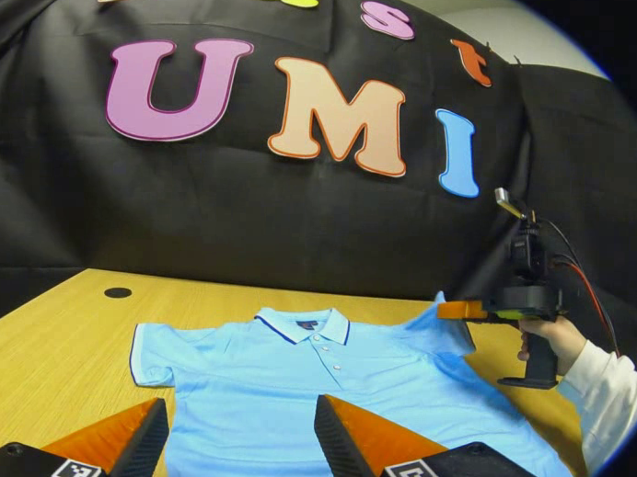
closest to cam between the counter at pixel (x=43, y=365) and the surface at (x=282, y=309)? Tell me briefly.

That would be the counter at pixel (x=43, y=365).

Quick one: depth of the shirt at pixel (x=292, y=402)? Tell me briefly.

Roughly 0.256 metres from the viewpoint.

How long would a straight line from the counter at pixel (x=43, y=365) to the shirt at pixel (x=292, y=402) be? Tell me briefly.

About 0.282 metres.

Distance from the surface at (x=236, y=79) to the surface at (x=12, y=381)? Tell me briefly.

0.710 metres

Which of the surface at (x=12, y=381) and the surface at (x=236, y=79) is the camera farther from? Tell me briefly.

The surface at (x=236, y=79) lies farther out.

Say the depth of the surface at (x=189, y=153). Tell me briefly.

Approximately 0.534 metres.

Estimate how far the surface at (x=200, y=163) lies from the surface at (x=189, y=153) in the physical scene. Tell me briefly.

Close to 0.033 metres.

